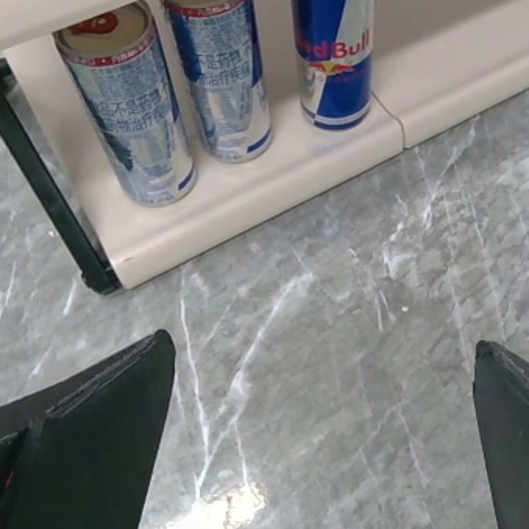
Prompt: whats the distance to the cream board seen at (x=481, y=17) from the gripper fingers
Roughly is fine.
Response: Around 45 centimeters to the cream board seen at (x=481, y=17).

